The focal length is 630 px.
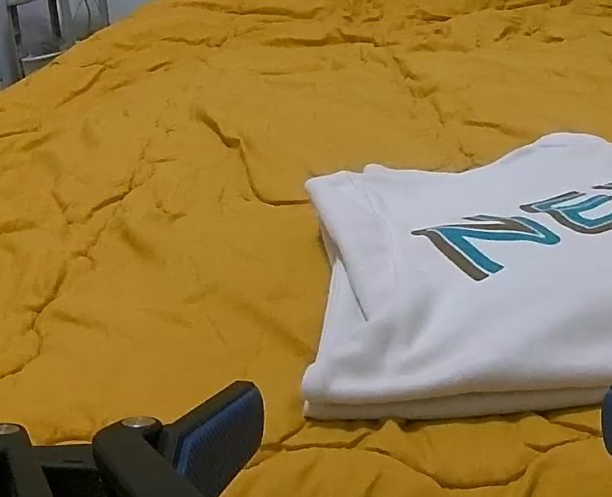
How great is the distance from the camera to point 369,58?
1.03 meters

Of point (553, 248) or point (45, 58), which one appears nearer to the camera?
point (553, 248)

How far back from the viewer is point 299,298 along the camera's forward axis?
0.36 m

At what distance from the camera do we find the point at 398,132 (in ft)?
2.18

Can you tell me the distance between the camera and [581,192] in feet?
1.39

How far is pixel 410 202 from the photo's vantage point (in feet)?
1.41

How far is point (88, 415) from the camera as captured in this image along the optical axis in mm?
289

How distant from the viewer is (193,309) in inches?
13.97

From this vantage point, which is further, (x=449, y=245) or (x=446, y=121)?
(x=446, y=121)

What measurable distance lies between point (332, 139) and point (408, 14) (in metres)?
0.88

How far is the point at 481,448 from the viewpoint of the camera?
23.6 cm

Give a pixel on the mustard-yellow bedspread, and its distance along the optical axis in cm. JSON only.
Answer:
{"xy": [109, 219], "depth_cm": 54.0}

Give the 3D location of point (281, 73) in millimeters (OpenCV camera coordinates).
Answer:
(-47, -291, 1015)

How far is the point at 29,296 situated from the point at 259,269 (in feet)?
0.54

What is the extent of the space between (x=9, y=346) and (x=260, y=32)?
1.14 meters

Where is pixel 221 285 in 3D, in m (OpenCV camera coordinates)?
(-0.052, 0.022, 0.378)

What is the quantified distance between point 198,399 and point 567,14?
1263 mm

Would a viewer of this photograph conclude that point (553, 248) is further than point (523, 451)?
Yes
